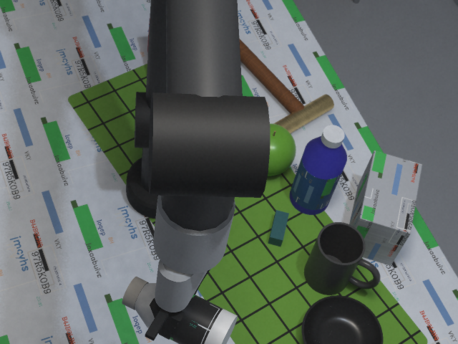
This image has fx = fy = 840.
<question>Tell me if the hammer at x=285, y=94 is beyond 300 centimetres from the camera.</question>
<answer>no</answer>
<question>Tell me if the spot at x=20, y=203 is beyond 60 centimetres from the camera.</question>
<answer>yes</answer>
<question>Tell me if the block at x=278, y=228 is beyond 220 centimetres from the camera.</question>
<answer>no</answer>
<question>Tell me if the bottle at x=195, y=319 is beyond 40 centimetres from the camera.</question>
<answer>yes</answer>
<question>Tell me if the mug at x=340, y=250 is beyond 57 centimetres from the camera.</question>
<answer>yes</answer>
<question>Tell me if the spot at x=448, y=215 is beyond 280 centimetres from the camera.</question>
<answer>no</answer>
